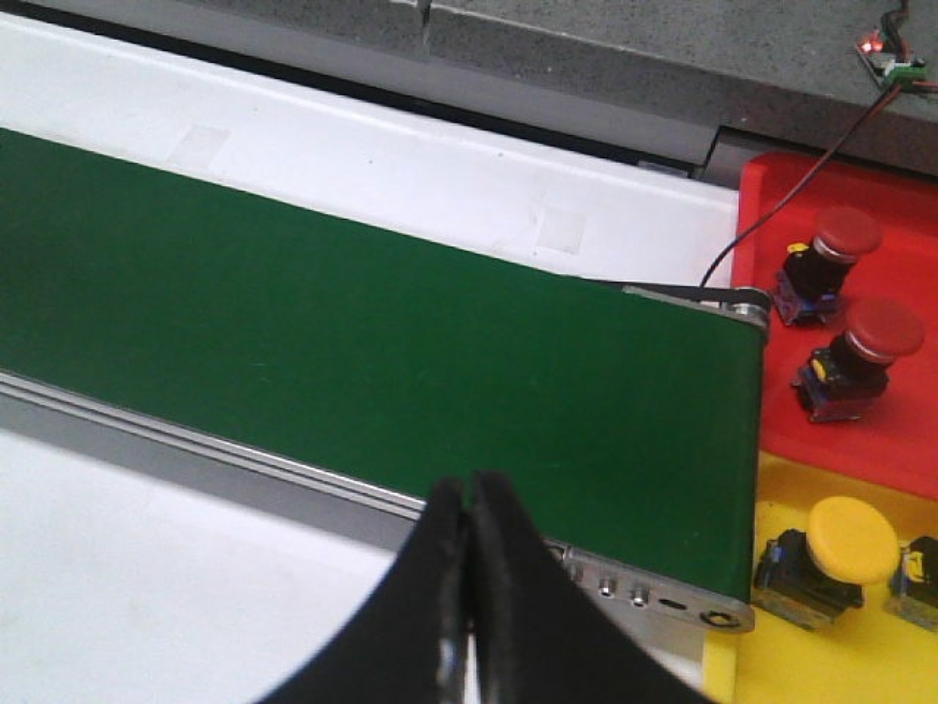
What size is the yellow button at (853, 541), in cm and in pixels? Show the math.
Real size: about 3.7 cm
Edges: (808, 541), (897, 541)
Apparent size = 897 - 808 = 89 px
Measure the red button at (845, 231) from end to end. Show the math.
Real size: about 3.5 cm
Edges: (817, 231), (880, 231)
Apparent size = 880 - 817 = 63 px
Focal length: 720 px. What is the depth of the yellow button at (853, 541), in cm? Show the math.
Depth = focal length * real size / apparent size = 720 * 3.7 / 89 = 29.9 cm
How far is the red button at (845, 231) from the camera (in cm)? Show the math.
Depth = focal length * real size / apparent size = 720 * 3.5 / 63 = 40.0 cm
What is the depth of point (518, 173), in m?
0.55
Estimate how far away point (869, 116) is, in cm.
46.6
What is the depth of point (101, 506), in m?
0.38
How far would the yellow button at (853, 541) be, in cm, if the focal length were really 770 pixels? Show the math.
Depth = focal length * real size / apparent size = 770 * 3.7 / 89 = 32.0 cm
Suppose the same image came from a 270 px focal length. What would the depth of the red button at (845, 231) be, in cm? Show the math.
Depth = focal length * real size / apparent size = 270 * 3.5 / 63 = 15.0 cm
